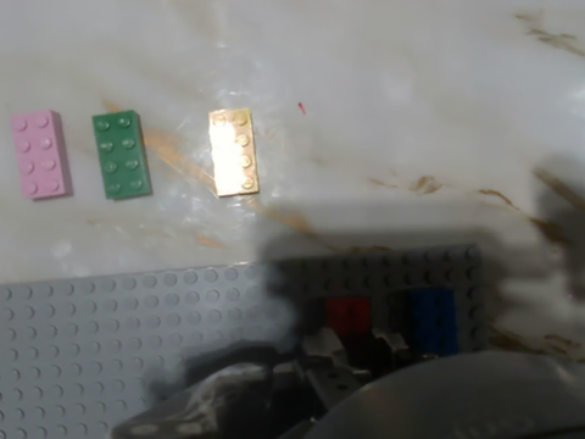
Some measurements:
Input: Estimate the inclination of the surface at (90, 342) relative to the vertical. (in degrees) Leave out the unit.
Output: 89
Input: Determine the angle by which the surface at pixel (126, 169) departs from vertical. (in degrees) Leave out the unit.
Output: 87
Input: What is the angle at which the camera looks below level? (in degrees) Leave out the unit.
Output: 85
